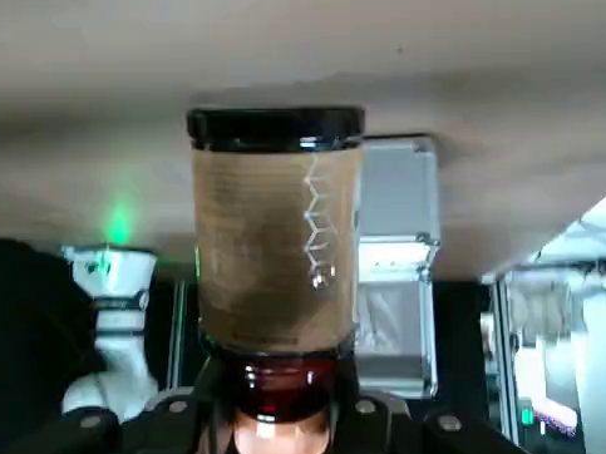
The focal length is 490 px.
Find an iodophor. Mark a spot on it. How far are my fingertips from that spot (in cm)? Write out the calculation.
Where the fingertips would meet: pixel (286, 365), depth ≈ 15.6 cm
Iodophor: pixel (272, 238), depth ≈ 10.9 cm
Forward = object depth - fingertip depth = 10.9 - 15.6 = -4.7 cm
Right of the fingertips ≈ -0.1 cm
Down from the fingertips ≈ -4.4 cm
Total distance = √(forward² + right² + down²) = √((-4.7)² + (-0.1)² + (-4.4)²) = 6.4 cm
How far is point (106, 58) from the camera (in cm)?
38.5
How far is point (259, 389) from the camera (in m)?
0.119
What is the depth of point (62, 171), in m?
0.638
